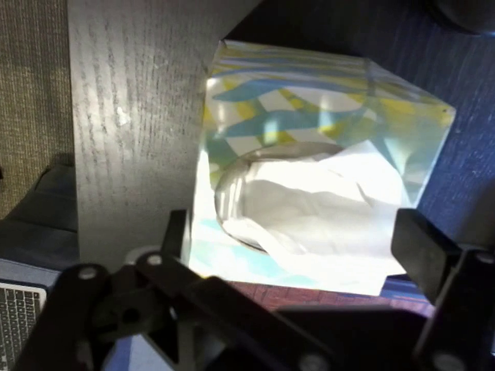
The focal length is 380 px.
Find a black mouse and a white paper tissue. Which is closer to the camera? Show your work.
Black mouse: at (480, 17), depth ≈ 22.9 cm
White paper tissue: at (319, 202), depth ≈ 17.8 cm
Comparison: 17.8 < 22.9
Closer to the camera: white paper tissue
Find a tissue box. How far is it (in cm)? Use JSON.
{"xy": [290, 96], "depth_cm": 16.4}
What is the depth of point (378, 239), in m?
0.18
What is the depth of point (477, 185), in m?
0.33
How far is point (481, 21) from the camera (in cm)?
23.1
